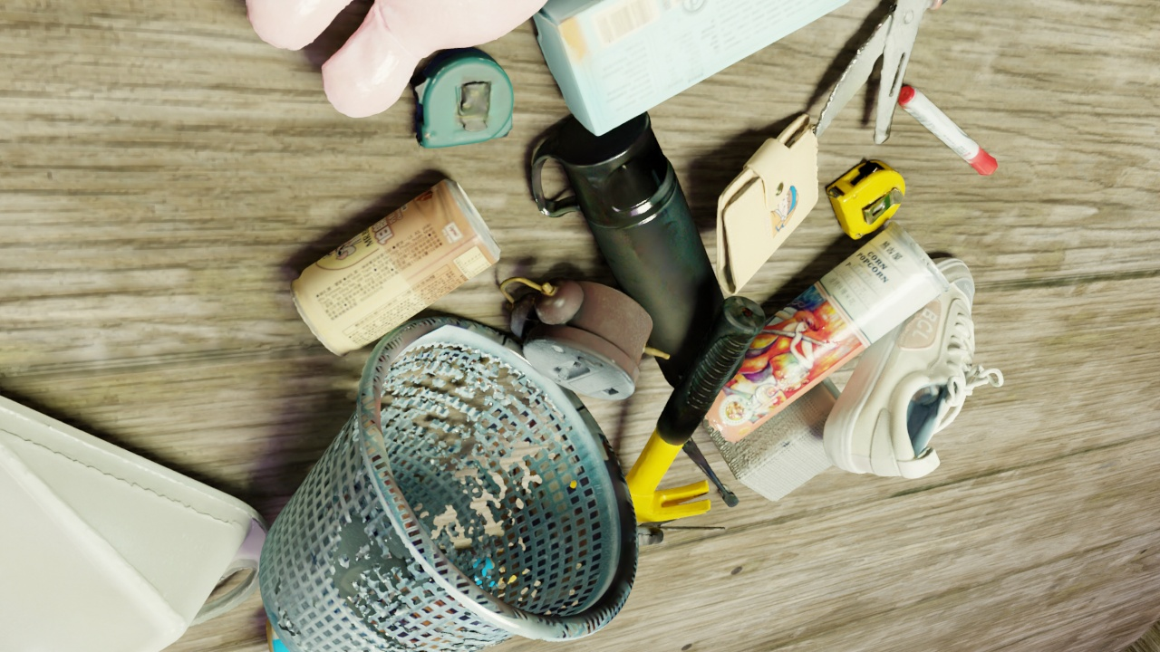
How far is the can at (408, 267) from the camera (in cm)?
50.0
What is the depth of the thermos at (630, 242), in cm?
58.4
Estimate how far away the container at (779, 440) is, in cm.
76.4
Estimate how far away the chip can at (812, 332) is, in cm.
69.0
